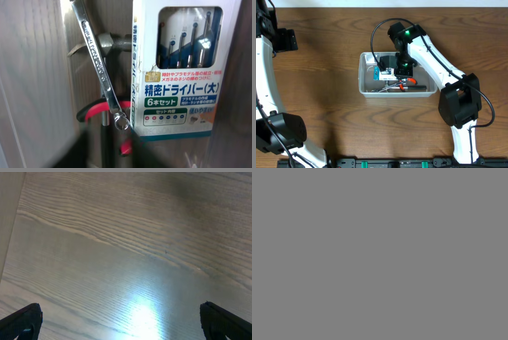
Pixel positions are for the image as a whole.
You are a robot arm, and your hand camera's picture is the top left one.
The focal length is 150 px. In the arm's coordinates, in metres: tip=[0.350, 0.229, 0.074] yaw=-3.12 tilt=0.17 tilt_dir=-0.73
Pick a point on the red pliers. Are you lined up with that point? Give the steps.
Red pliers: at (93, 111)
Going straight down, the gripper lands at: (116, 100)
Offset right in the image ≈ -0.023 m
Offset up in the image ≈ -0.013 m
Image right, in the arm's axes = (cos(yaw), sin(yaw)) = (cos(-3.12), sin(-3.12)) = (-1.000, -0.022)
Image up, in the arm's axes = (-sin(yaw), cos(yaw)) = (0.022, -1.000)
Move = offset right × image right + offset up × image up = -0.023 × (-1.000, -0.022) + (-0.013) × (0.022, -1.000) = (0.023, 0.014) m
Target = tip + move = (0.350, 0.229) + (0.023, 0.014) = (0.373, 0.243) m
Length of the move = √(0.023² + 0.014²) = 0.027 m
Lined up (within 0.02 m)? 0.027 ≥ 0.02, so no
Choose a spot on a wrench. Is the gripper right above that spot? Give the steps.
Wrench: at (98, 60)
Going straight down, the gripper lands at: (116, 100)
Offset right in the image ≈ -0.017 m
Offset up in the image ≈ 0.039 m
Image right, in the arm's axes = (cos(yaw), sin(yaw)) = (cos(-3.12), sin(-3.12)) = (-1.000, -0.022)
Image up, in the arm's axes = (-sin(yaw), cos(yaw)) = (0.022, -1.000)
Move = offset right × image right + offset up × image up = -0.017 × (-1.000, -0.022) + 0.039 × (0.022, -1.000) = (0.018, -0.039) m
Target = tip + move = (0.350, 0.229) + (0.018, -0.039) = (0.368, 0.190) m
Length of the move = √(0.018² + (-0.039)²) = 0.043 m
Lined up (within 0.02 m)? 0.043 ≥ 0.02, so no
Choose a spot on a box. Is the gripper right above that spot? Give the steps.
Box: at (180, 70)
Going straight down, the gripper lands at: (116, 100)
Offset right in the image ≈ 0.052 m
Offset up in the image ≈ 0.035 m
Image right, in the arm's axes = (cos(yaw), sin(yaw)) = (cos(-3.12), sin(-3.12)) = (-1.000, -0.022)
Image up, in the arm's axes = (-sin(yaw), cos(yaw)) = (0.022, -1.000)
Move = offset right × image right + offset up × image up = 0.052 × (-1.000, -0.022) + 0.035 × (0.022, -1.000) = (-0.051, -0.036) m
Target = tip + move = (0.350, 0.229) + (-0.051, -0.036) = (0.299, 0.193) m
Length of the move = √((-0.051)² + (-0.036)²) = 0.062 m
Lined up (within 0.02 m)? 0.062 ≥ 0.02, so no
